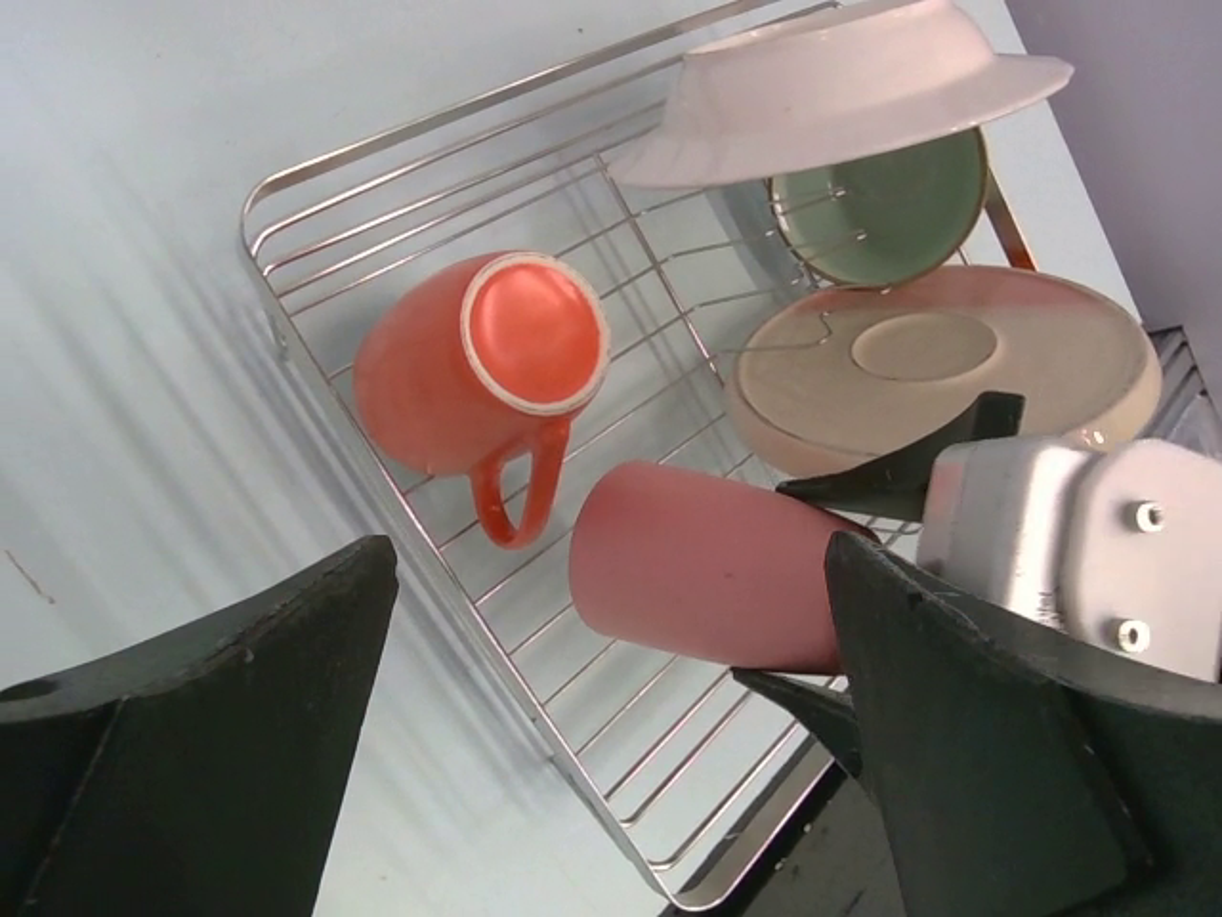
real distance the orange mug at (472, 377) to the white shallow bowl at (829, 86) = 18 centimeters.
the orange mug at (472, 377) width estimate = 8 centimeters.
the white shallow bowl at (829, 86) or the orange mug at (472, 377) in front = The orange mug.
